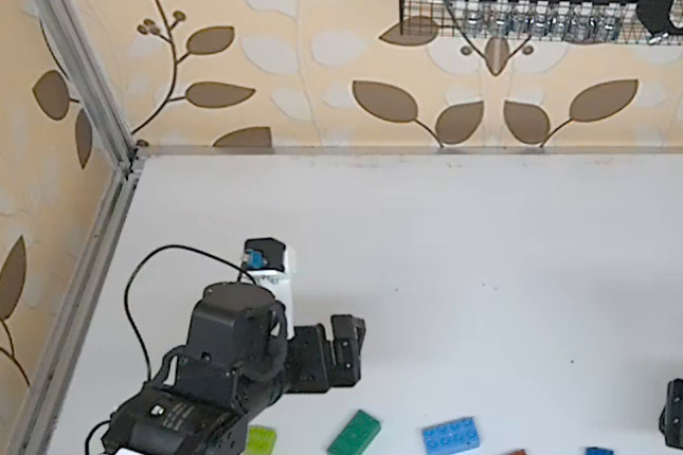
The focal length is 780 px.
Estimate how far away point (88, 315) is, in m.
1.055
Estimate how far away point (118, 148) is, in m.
1.237
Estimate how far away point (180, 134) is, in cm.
124.7
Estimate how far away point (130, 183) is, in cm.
121.9
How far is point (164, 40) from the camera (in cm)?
111.3
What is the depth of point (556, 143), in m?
1.271
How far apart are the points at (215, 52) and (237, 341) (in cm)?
65.2
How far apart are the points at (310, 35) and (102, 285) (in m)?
0.455
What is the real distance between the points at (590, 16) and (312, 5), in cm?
39.0
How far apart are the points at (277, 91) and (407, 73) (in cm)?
20.2
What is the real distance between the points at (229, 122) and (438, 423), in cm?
59.8
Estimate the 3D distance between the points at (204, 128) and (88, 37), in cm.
21.3
